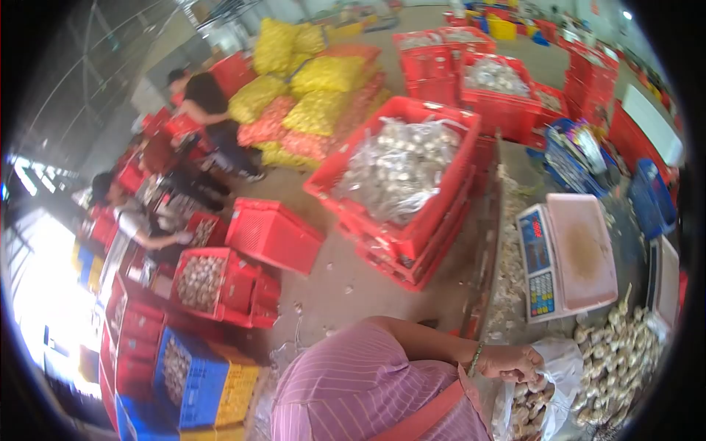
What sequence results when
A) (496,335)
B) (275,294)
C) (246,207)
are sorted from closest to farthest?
(496,335) < (246,207) < (275,294)

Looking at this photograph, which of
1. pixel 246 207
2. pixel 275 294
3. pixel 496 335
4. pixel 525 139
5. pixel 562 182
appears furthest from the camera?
pixel 275 294

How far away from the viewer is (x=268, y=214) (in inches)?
49.22

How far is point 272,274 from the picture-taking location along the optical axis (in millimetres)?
1623

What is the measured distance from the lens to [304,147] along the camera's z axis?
70.13 inches

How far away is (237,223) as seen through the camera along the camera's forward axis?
4.528ft

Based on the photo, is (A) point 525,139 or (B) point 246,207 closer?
(A) point 525,139

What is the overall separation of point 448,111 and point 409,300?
3.405ft

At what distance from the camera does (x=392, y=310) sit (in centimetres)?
127.0

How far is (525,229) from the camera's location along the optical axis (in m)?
0.521

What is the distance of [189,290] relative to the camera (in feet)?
4.100

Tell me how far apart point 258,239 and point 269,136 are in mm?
1022

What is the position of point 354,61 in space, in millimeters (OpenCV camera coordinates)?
(50, -1351, 1601)

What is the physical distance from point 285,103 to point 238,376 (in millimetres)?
2145

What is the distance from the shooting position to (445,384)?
20.1 cm

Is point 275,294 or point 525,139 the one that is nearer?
point 525,139

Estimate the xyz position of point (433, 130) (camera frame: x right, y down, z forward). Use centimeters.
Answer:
(33.0, -34.5, 79.0)

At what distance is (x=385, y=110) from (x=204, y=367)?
1.634 metres

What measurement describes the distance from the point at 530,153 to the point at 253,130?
2.026m

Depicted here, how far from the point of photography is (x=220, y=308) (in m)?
1.041

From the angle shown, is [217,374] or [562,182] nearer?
[562,182]

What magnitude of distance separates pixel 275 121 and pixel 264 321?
1.612m

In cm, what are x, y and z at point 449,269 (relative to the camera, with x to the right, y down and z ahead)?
(65.2, 32.5, 133.3)
